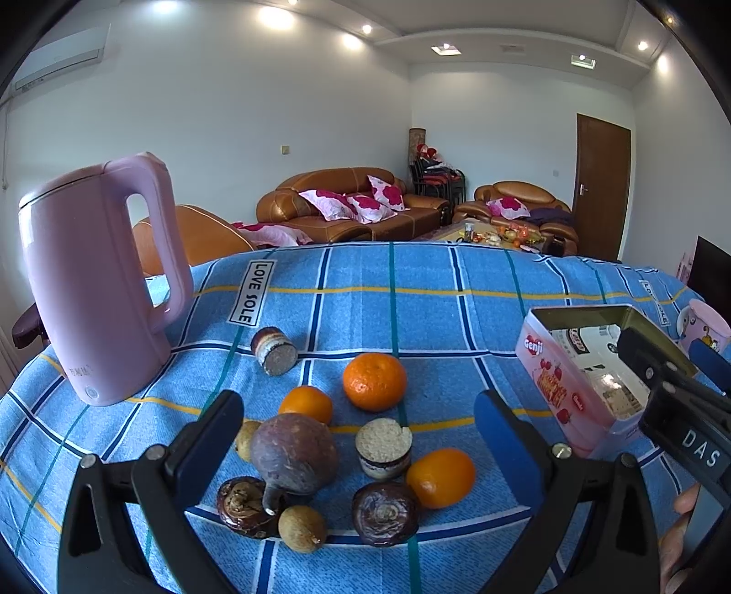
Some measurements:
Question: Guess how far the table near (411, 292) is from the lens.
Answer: It's about 0.30m away.

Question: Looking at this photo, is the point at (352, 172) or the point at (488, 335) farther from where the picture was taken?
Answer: The point at (352, 172) sits farther back.

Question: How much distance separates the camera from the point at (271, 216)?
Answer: Estimated at 2.15m.

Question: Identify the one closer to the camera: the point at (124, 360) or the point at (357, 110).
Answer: The closer one is the point at (124, 360).

